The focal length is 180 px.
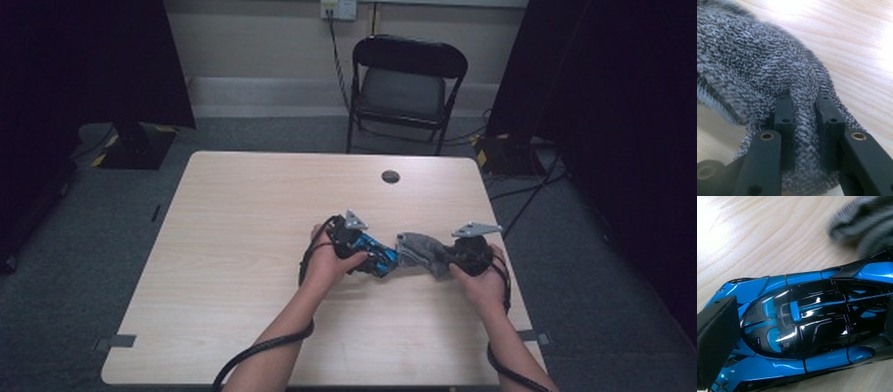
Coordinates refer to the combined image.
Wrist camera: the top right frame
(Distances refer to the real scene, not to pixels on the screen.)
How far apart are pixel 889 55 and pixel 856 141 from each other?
0.14 m

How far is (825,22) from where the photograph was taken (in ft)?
0.62

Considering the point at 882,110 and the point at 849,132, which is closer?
the point at 849,132

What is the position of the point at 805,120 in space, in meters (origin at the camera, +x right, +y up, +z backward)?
(0.005, -0.011, -0.087)

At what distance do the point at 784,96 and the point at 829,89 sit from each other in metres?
0.03

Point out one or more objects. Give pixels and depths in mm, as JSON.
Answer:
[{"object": "sock", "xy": [737, 73], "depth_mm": 93}]

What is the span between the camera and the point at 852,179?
64 millimetres

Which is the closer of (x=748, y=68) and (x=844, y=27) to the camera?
(x=748, y=68)

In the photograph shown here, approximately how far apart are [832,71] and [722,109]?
4.01 inches

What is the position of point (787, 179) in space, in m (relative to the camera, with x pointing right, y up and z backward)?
(-0.004, -0.036, -0.079)

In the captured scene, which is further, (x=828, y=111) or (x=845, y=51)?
(x=845, y=51)

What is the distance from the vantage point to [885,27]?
0.627 feet

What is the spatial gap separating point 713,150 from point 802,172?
0.07 metres

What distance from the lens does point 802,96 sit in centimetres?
9.4

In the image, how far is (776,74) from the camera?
9.7 cm

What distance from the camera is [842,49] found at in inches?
6.78

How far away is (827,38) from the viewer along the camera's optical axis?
17.8 centimetres

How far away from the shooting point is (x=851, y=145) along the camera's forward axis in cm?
6.4
